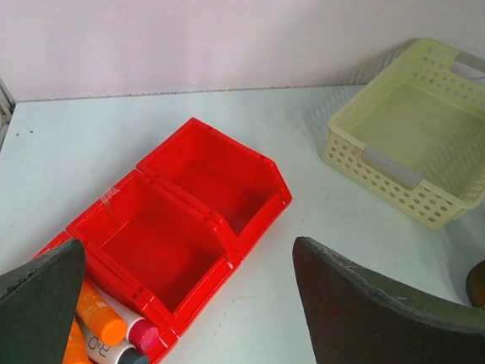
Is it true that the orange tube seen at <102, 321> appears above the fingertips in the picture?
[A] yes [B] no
[B] no
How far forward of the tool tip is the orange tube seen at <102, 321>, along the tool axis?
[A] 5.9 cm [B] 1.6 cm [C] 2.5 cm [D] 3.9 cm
[A] 5.9 cm
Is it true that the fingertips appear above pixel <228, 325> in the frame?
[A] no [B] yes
[B] yes
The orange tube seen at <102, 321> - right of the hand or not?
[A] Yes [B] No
[B] No
